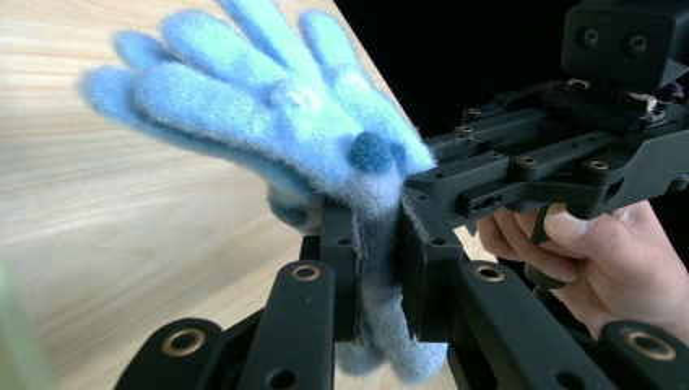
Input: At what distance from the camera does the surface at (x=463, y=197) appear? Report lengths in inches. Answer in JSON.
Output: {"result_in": 4.5}
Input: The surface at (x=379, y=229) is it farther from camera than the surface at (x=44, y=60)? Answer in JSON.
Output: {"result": false}
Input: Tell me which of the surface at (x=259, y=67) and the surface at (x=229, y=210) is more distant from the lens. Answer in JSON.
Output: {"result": "surface at (x=229, y=210)"}
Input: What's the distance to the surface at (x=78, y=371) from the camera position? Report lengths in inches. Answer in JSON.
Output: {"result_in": 6.0}
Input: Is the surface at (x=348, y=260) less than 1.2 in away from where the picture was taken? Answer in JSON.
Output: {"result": false}
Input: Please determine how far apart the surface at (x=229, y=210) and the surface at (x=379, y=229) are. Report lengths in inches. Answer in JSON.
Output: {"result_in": 7.1}
